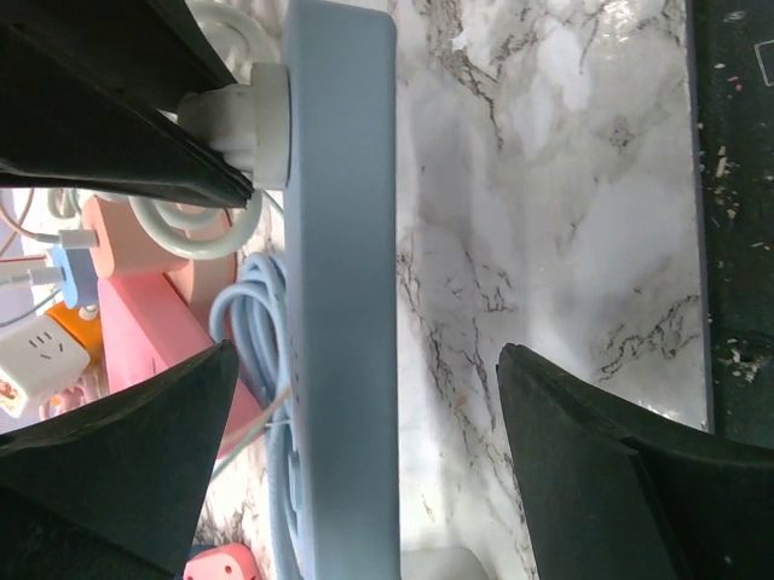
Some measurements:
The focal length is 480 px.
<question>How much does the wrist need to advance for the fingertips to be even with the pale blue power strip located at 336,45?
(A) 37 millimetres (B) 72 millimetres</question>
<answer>A</answer>
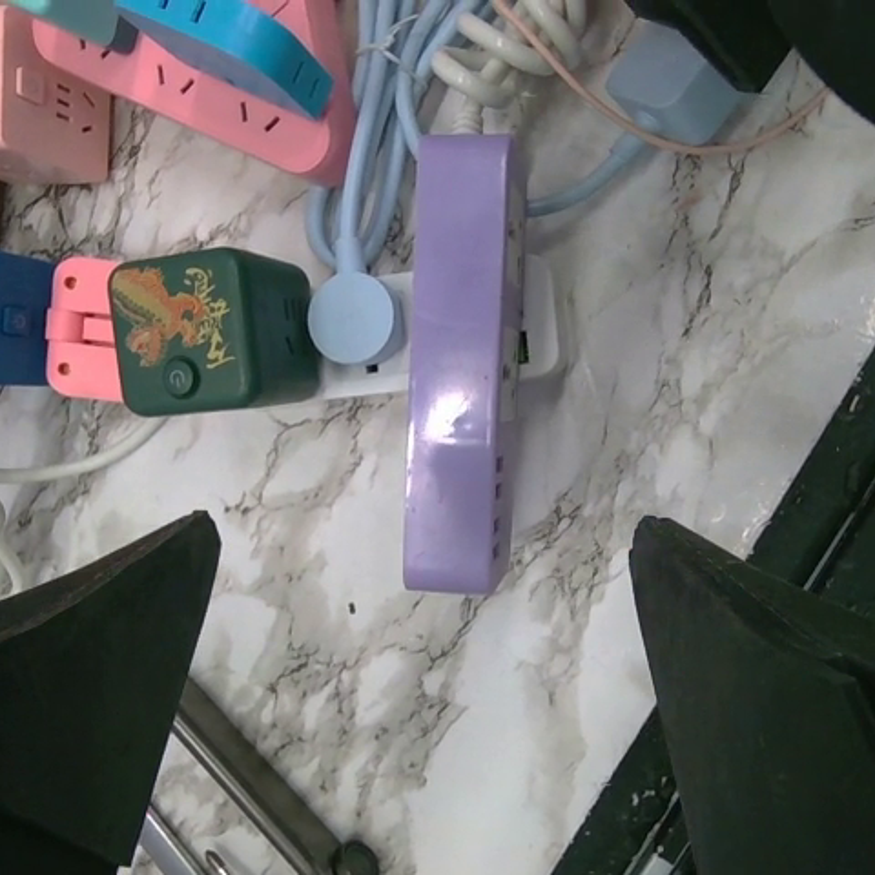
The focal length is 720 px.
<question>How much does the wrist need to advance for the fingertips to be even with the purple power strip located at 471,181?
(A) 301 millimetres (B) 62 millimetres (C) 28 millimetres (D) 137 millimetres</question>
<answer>D</answer>
